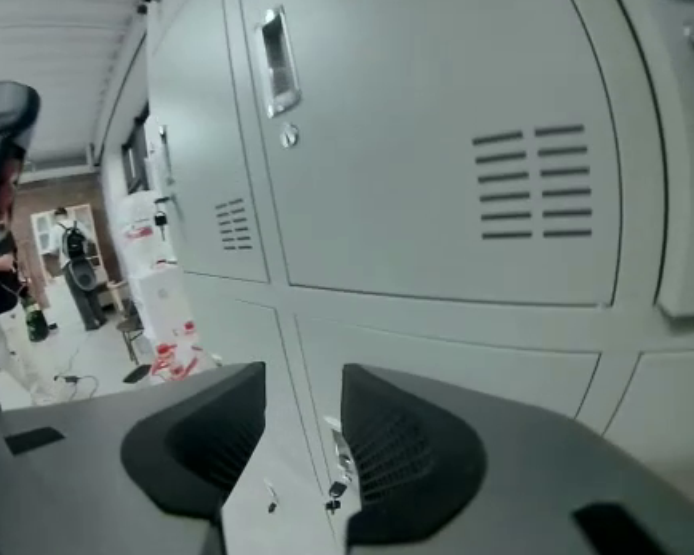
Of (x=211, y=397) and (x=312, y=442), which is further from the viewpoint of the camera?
(x=312, y=442)

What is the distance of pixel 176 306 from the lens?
126.3 cm

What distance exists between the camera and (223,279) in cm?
30.2

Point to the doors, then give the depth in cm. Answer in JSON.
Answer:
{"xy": [442, 120], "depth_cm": 12.5}

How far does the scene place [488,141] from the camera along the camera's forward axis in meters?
0.12

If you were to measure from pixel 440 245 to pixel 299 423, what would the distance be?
31.1 cm

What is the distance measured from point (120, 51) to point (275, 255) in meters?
2.85

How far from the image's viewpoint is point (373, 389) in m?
0.09

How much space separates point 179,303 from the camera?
1278 mm

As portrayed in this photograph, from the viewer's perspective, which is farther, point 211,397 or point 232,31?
point 232,31

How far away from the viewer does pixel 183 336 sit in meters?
1.22

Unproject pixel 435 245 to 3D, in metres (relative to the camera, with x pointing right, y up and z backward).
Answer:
(0.058, 0.020, -0.156)

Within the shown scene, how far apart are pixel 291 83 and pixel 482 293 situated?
0.704ft

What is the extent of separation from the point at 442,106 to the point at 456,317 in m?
0.14

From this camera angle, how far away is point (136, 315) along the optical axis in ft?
5.65

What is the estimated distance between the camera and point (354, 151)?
15.9cm

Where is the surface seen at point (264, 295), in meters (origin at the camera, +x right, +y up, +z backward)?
(-0.093, -0.022, -0.265)

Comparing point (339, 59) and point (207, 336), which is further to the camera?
point (207, 336)
